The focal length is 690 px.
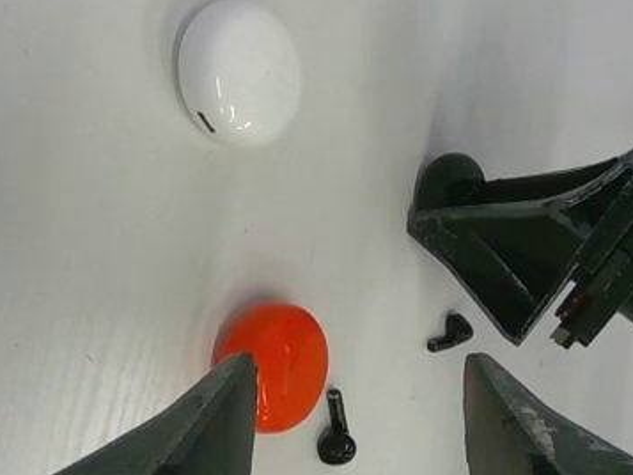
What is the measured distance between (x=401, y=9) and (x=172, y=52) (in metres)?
0.14

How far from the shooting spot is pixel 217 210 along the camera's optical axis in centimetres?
25.1

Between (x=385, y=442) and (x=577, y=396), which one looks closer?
(x=385, y=442)

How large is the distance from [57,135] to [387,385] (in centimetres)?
19.8

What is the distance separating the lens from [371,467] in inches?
12.94

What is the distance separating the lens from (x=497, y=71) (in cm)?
40.5

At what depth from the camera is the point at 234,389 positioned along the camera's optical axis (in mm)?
121

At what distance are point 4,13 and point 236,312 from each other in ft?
0.40

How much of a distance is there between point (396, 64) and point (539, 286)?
12.3 centimetres

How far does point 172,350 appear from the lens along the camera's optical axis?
23.8cm

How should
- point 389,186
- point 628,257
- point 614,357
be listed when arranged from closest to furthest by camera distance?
point 628,257 → point 389,186 → point 614,357

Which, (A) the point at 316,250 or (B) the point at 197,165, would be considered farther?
(A) the point at 316,250

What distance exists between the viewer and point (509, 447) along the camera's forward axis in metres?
0.09

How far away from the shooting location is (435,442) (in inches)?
14.71

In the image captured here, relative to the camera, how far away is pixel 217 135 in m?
0.24

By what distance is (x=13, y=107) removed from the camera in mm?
196

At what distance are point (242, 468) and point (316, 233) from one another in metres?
0.17

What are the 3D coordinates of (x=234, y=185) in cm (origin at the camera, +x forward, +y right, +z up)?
(25.7, -2.9, 1.9)

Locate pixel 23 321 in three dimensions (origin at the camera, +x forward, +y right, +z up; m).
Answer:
(0.200, -0.082, -0.024)

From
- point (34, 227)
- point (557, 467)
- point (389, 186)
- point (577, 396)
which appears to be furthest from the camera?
point (577, 396)

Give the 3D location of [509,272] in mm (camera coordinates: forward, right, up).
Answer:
(306, 87, -16)

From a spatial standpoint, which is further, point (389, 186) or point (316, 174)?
point (389, 186)

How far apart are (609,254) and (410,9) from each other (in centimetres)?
15.1
